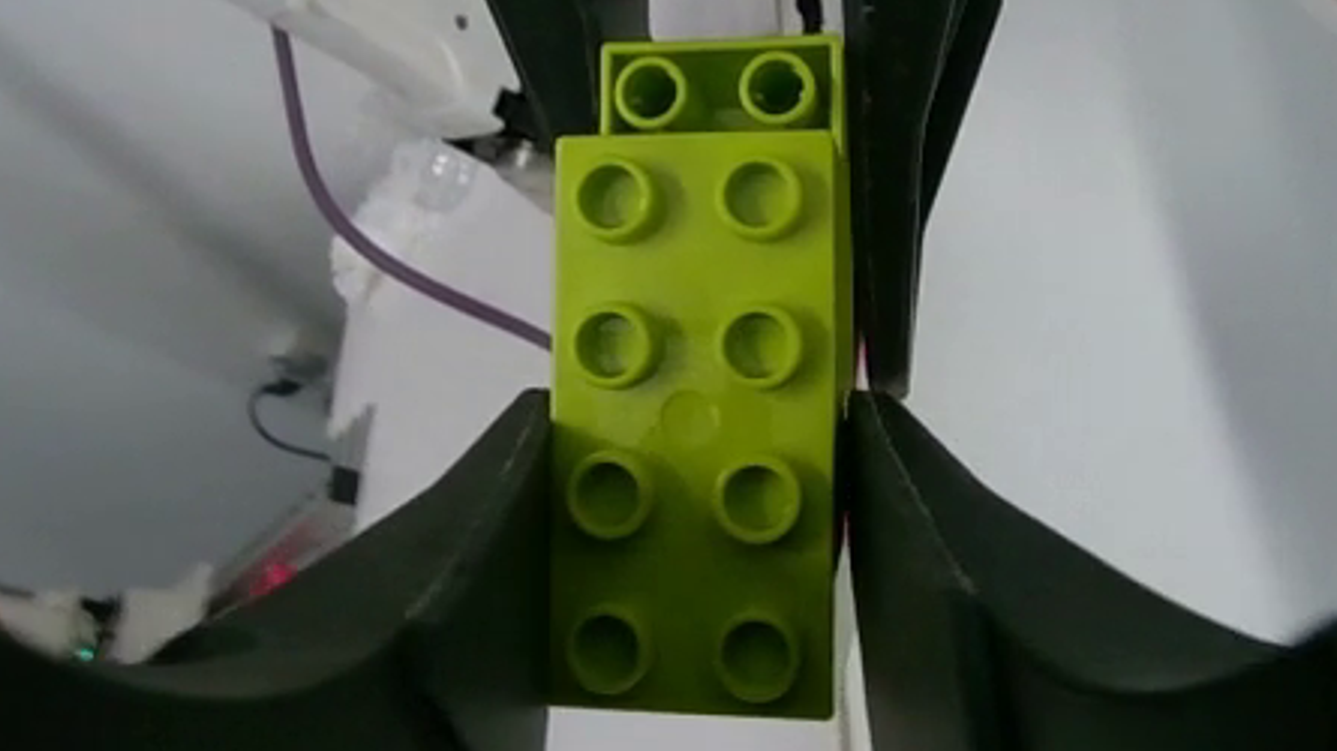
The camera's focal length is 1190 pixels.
With an aperture of 0.01 m, is the gripper too narrow for the small brick located at (x=713, y=85)? Answer yes or no. Yes.
To head to the long eight-stud brick located at (x=698, y=413), should the small brick located at (x=713, y=85) move down or up in the image? down
